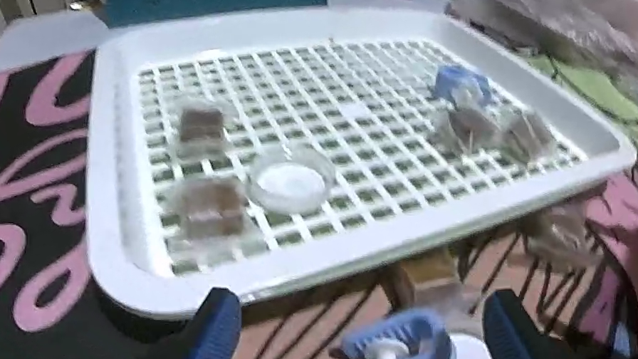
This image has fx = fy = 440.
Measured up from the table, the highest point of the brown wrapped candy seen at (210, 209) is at 29 mm.
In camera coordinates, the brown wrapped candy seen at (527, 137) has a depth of 256 mm.
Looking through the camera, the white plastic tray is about 309 mm away.
